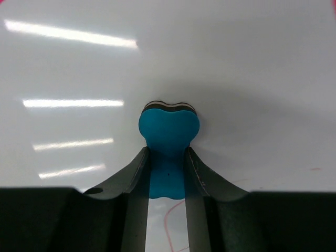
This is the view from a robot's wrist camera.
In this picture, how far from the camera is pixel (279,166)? ~0.17 m
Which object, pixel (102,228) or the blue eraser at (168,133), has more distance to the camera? The blue eraser at (168,133)
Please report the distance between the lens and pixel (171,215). ~0.19 m
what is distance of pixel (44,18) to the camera ~0.13 m
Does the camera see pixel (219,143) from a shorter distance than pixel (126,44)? No
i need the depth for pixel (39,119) ~0.15 m
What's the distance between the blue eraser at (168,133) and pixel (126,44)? ~0.07 m
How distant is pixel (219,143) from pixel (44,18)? ~0.15 m
